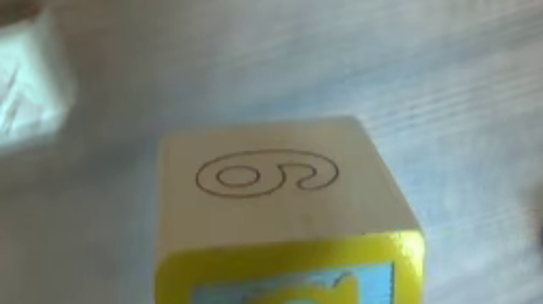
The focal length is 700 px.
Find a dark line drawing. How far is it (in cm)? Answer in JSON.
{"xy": [244, 175], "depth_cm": 8.8}
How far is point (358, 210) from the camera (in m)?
0.080
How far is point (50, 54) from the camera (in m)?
0.223
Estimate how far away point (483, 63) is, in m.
0.255
